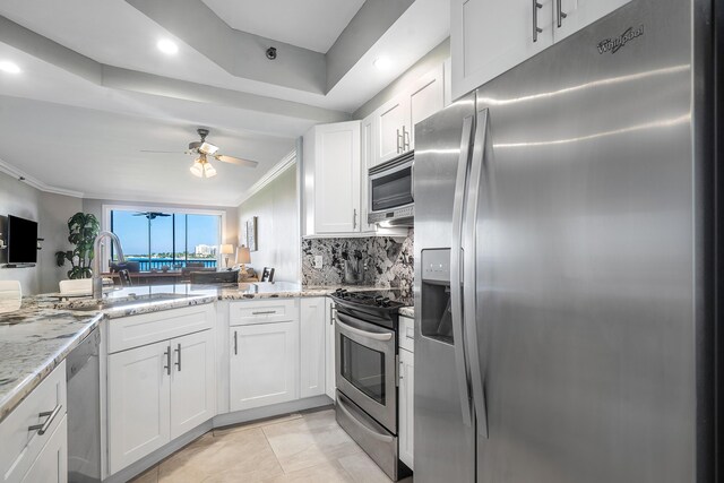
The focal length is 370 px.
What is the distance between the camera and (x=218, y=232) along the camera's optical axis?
10211 mm

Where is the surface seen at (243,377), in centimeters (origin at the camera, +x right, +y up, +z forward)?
(-83, -95, 260)

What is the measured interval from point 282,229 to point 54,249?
5.34 metres

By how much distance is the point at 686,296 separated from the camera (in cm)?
72

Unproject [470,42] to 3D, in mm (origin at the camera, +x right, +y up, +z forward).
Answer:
(417, 769, 1431)

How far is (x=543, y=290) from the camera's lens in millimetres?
1002

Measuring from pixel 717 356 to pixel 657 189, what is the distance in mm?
345

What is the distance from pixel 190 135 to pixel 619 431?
15.2ft

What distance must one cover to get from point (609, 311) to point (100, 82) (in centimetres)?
305

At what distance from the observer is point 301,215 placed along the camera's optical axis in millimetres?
3467

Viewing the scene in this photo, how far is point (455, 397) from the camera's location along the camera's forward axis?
1369 millimetres

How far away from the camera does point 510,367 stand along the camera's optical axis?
3.61ft

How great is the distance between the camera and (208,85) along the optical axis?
2.77m

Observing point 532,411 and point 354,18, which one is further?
point 354,18

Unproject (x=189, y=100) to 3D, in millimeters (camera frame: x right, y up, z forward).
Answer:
(-1265, 1037, 2717)

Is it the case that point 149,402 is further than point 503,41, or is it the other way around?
point 149,402

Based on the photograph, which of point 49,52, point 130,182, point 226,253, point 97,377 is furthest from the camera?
point 226,253

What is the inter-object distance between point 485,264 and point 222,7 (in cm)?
229

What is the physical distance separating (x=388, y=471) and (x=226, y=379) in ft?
4.10

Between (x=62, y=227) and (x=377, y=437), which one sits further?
(x=62, y=227)

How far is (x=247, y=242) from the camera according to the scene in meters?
8.74

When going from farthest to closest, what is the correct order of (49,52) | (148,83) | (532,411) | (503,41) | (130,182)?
(130,182)
(148,83)
(49,52)
(503,41)
(532,411)

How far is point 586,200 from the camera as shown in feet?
2.95
